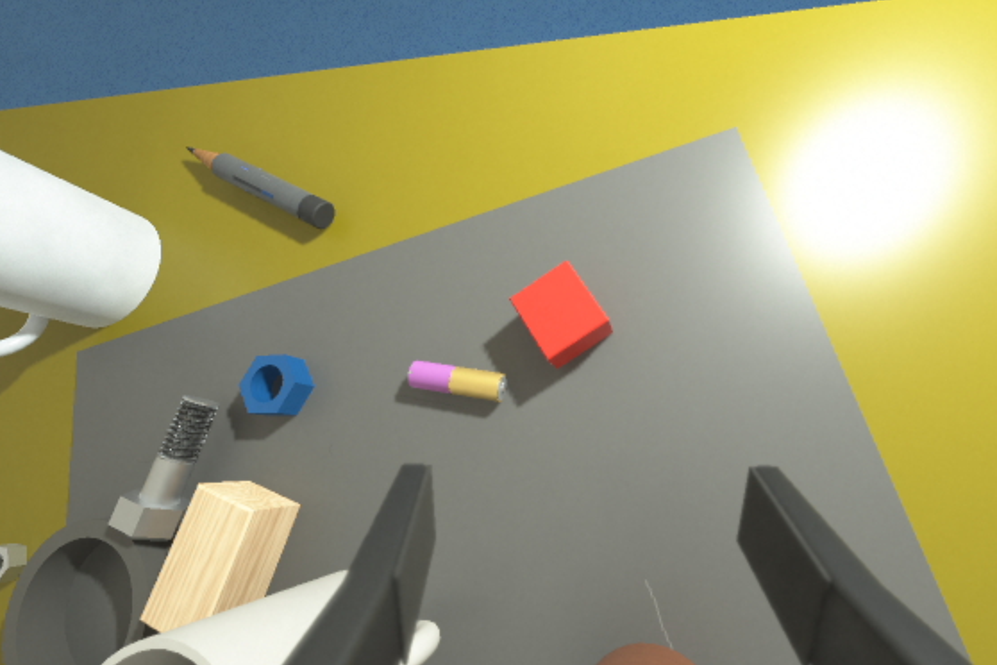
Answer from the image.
For the TCP to aim directly at the roll of tape @ <43, 614>, the required in-plane correction is 28 centimeters left and 19 centimeters down.
The side of the gripper that the nut @ <265, 379> is on is the left.
The distance from the camera to the roll of tape @ <43, 614> is 28 centimeters.
Among the marker @ <268, 188> and the mug @ <227, 655>, the end effector's fingertips are closer to the mug.
Only counting the approach direction, the battery @ <458, 379> is forward of the fingertip plane by 16 centimeters.
